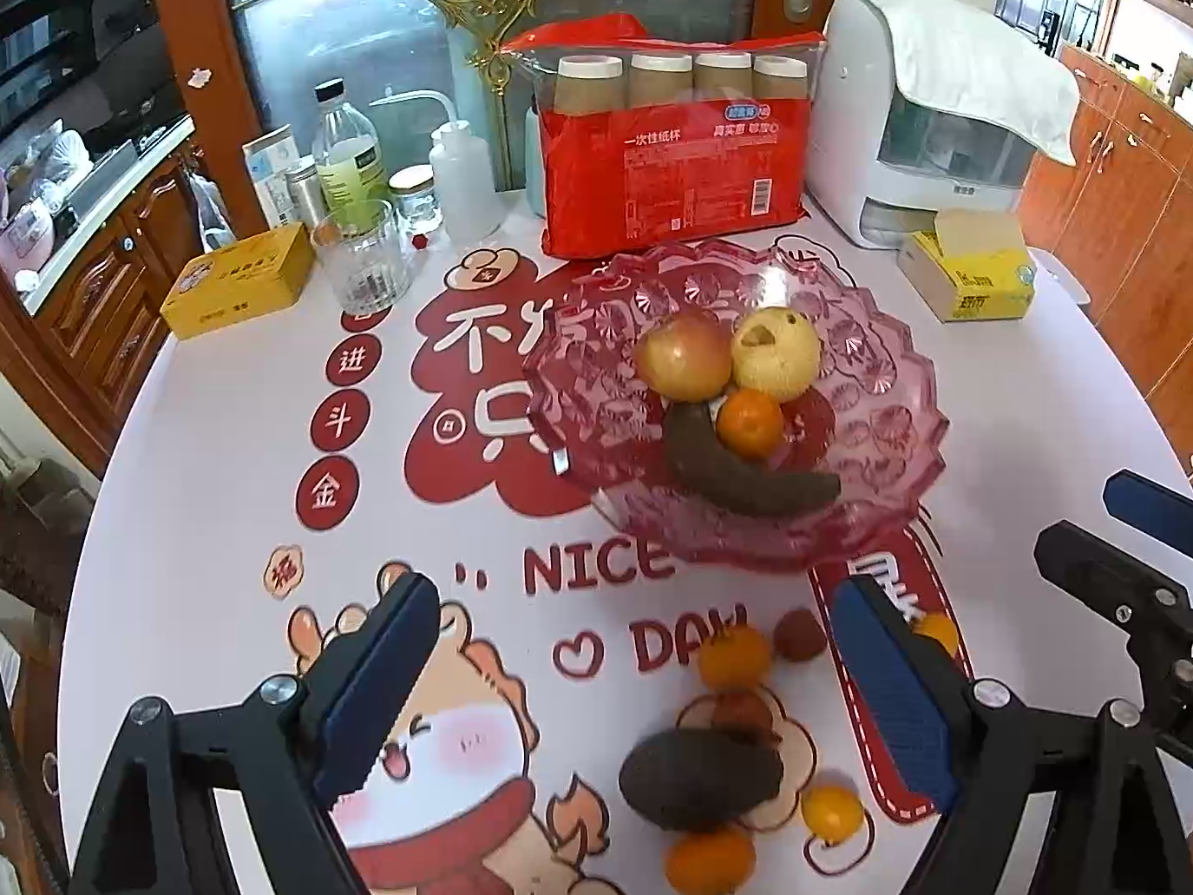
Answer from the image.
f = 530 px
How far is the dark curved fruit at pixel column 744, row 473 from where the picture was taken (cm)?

Estimated at 30.9 cm.

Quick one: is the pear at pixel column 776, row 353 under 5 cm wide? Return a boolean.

false

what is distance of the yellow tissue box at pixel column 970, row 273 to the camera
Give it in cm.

43.4 cm.

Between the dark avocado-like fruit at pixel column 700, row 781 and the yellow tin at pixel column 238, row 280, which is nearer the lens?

The dark avocado-like fruit, I think.

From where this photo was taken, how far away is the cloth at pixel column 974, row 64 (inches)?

I'd estimate 13.0 in.

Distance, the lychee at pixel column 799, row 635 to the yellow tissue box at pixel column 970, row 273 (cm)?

Around 39.5 cm.

